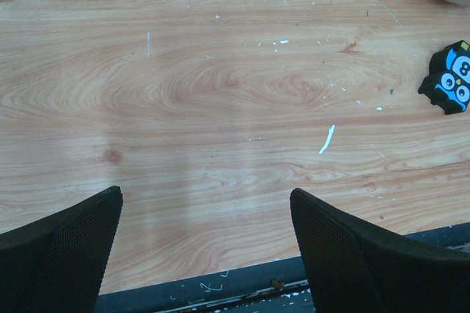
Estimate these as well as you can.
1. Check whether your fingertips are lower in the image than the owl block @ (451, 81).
yes
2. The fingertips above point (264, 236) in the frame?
yes
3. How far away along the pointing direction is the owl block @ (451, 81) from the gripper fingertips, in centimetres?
17.6 centimetres
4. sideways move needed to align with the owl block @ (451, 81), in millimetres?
257 millimetres right
